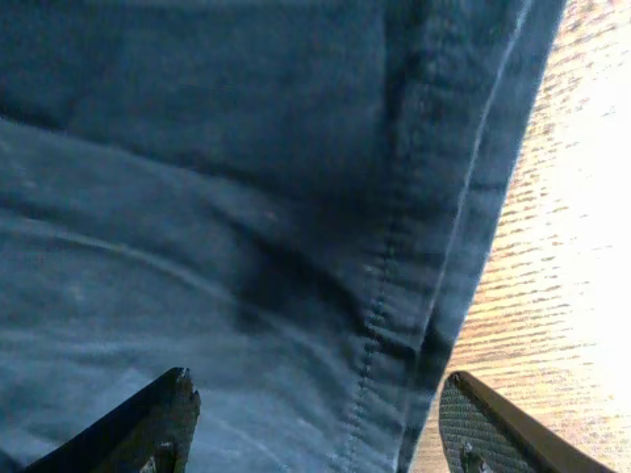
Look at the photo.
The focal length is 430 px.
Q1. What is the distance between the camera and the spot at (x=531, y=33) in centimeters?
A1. 6.5

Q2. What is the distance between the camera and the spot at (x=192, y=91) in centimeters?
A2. 7.9

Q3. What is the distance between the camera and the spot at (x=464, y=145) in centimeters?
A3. 7.3

